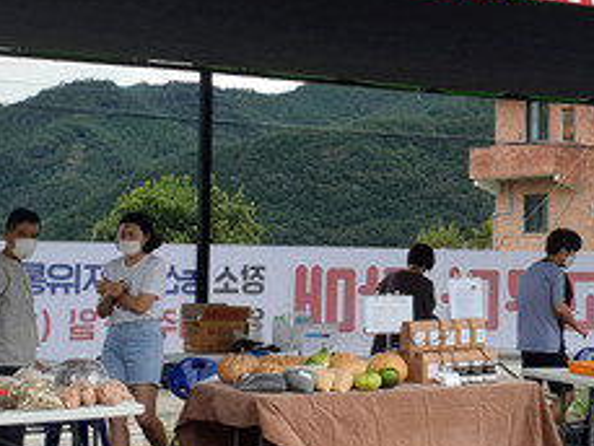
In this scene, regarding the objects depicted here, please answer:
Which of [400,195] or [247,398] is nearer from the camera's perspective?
[247,398]

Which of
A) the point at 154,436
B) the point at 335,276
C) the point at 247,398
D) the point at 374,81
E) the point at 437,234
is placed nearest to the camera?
the point at 247,398

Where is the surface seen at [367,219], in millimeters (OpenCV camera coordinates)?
(2975, -163, 59528)

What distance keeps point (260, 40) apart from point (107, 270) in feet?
6.31

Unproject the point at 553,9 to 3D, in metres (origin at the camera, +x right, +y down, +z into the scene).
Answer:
(1.46, -1.22, 7.85)

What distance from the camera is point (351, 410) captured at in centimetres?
657

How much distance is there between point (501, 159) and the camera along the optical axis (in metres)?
47.7

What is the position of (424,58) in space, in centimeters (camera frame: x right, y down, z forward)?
(86, -111, 943)

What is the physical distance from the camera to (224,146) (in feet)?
194

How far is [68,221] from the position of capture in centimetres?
5287

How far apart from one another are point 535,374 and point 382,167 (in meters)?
52.8

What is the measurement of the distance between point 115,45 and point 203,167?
143cm

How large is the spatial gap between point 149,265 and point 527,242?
4156 centimetres

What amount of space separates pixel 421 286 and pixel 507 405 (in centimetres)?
238

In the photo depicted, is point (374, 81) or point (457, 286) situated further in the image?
point (374, 81)

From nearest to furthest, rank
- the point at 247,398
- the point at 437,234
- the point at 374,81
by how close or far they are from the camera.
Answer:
1. the point at 247,398
2. the point at 374,81
3. the point at 437,234

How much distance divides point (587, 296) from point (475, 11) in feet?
17.8

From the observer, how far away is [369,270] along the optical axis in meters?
12.3

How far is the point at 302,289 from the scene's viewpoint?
12001 millimetres

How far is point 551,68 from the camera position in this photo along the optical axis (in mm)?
9886

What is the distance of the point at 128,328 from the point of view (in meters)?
7.71

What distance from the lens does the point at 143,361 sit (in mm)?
7743

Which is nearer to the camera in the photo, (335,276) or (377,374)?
(377,374)
